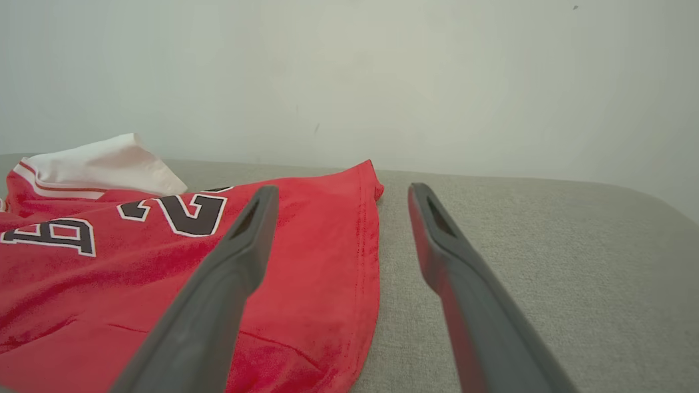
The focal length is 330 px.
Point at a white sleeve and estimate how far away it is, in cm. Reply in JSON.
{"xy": [109, 164], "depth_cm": 31.8}
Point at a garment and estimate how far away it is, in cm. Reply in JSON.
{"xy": [64, 260], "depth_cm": 23.4}
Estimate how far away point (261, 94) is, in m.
0.57
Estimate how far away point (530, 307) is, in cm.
23.0
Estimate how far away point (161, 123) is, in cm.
62.7
